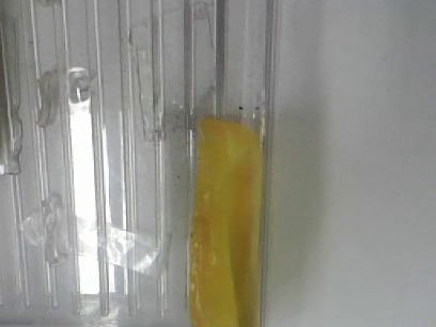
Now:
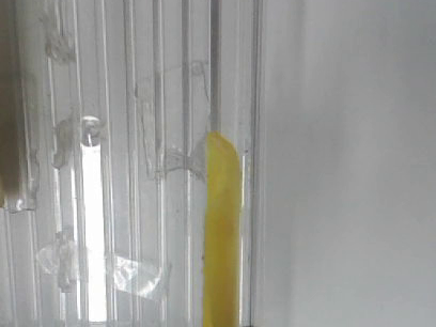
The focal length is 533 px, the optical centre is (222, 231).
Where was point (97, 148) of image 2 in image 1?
[87, 103]
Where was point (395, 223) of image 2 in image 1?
[423, 191]
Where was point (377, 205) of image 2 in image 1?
[403, 171]
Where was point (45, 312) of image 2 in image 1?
[31, 288]
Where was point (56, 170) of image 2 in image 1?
[40, 129]
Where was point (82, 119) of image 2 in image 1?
[69, 70]
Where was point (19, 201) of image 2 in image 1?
[0, 164]
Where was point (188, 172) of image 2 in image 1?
[190, 132]
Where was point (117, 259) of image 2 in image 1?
[110, 230]
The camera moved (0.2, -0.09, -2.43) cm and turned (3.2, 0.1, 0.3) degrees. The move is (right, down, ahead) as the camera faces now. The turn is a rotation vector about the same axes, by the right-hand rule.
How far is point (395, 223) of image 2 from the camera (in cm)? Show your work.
Same point in image 1: (423, 191)
Lens distortion: small
Without the rotation = (423, 191) rotated by (-3.2, -0.1, -0.3) degrees = (421, 220)
Disparity in x = 421 − 395 = 26 px
Pixels from centre = 421 − 222 = 199 px
Depth = (focal length × move right − pixels from centre × move ahead) ÷ disparity = (533 × 0.2 − 199 × (-2.43)) ÷ 26 = (106.6 − (-483.57)) ÷ 26 = 590.17 ÷ 26 = 22.7 cm
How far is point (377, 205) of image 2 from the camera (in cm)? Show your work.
Same point in image 1: (403, 171)
Lens distortion: small
Without the rotation = (403, 171) rotated by (-3.2, -0.1, -0.3) degrees = (401, 200)
Disparity in x = 401 − 377 = 24 px
Pixels from centre = 401 − 222 = 179 px
Depth = (focal length × move right − pixels from centre × move ahead) ÷ disparity = (533 × 0.2 − 179 × (-2.43)) ÷ 24 = (106.6 − (-434.97)) ÷ 24 = 541.57 ÷ 24 = 22.6 cm
